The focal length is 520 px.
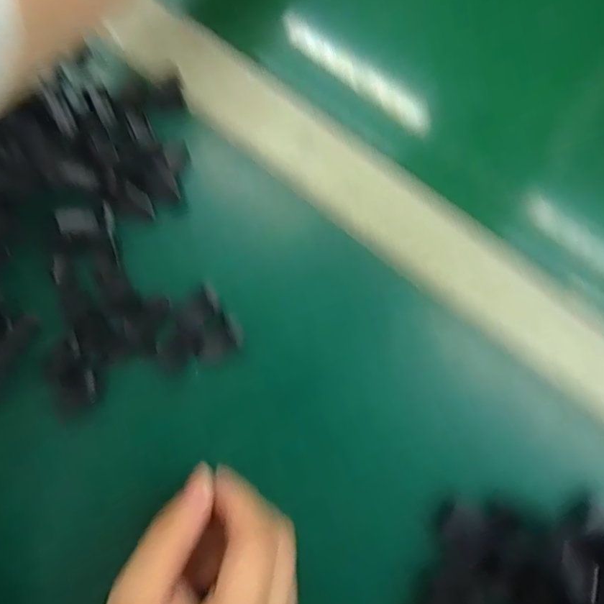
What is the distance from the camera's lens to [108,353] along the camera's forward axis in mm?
291

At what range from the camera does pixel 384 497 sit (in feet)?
1.508

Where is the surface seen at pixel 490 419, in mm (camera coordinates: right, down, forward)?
(178, 108, 482)

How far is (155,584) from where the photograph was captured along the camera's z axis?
0.236 m

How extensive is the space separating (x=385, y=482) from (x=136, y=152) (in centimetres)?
34.3

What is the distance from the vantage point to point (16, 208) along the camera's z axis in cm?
28.5

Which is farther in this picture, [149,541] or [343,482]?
[343,482]

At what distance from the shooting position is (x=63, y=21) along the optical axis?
232 mm

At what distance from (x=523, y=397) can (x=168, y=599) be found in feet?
1.192

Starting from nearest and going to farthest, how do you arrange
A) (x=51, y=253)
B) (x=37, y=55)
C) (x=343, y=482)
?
(x=37, y=55) → (x=51, y=253) → (x=343, y=482)

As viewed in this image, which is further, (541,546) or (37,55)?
(541,546)

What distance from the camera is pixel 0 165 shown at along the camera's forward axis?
0.928 ft

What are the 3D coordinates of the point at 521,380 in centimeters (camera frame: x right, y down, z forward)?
(21.3, 7.3, 48.9)

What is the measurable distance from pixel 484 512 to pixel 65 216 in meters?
0.281

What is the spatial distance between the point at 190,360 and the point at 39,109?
0.161m

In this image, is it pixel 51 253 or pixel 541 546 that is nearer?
pixel 541 546

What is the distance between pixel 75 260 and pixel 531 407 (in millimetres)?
403

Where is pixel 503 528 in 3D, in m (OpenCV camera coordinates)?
(0.108, 0.119, 0.278)

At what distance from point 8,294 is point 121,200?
7.6 centimetres

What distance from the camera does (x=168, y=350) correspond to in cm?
29.0

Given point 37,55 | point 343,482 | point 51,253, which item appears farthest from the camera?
point 343,482

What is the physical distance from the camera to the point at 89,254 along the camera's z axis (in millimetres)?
297

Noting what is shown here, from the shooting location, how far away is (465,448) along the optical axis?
18.70 inches
